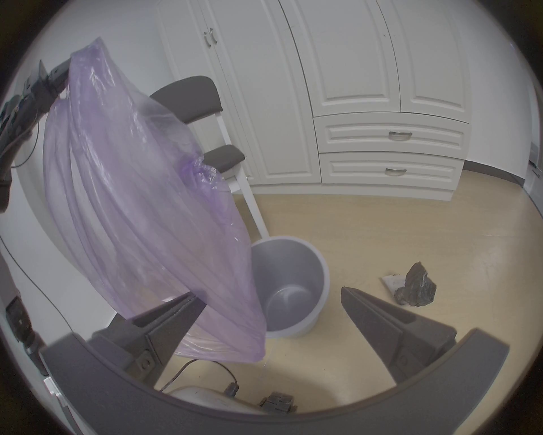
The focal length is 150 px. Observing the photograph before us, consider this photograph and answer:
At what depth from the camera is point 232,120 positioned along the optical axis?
0.746 m

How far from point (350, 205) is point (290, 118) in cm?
54.4

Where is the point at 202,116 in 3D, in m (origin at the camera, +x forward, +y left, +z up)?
(0.526, 0.304, 0.440)

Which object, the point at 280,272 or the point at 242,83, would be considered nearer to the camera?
the point at 280,272

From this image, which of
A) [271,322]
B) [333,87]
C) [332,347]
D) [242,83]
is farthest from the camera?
[242,83]

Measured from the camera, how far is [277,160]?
0.834 metres

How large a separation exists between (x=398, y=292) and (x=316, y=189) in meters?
0.688

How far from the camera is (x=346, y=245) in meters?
0.557

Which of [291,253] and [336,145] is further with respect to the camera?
[336,145]

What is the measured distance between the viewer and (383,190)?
26.88 inches

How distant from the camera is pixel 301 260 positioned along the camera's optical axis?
363mm

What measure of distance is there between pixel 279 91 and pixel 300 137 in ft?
0.815

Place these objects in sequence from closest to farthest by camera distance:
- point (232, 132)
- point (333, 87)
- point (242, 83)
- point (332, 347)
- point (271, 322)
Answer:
1. point (332, 347)
2. point (271, 322)
3. point (333, 87)
4. point (242, 83)
5. point (232, 132)

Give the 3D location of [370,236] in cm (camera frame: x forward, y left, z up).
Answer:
(55.0, -41.6, -7.9)

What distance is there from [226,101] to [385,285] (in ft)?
3.663

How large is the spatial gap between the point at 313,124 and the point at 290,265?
0.634m

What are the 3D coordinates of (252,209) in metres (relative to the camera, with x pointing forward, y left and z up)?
(0.437, 0.057, 0.024)

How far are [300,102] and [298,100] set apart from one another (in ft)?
0.056

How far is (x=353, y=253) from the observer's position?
51.8 cm

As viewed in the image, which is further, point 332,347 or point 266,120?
point 266,120

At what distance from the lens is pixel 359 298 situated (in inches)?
2.81

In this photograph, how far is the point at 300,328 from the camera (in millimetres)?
197

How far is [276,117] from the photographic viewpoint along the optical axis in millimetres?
659
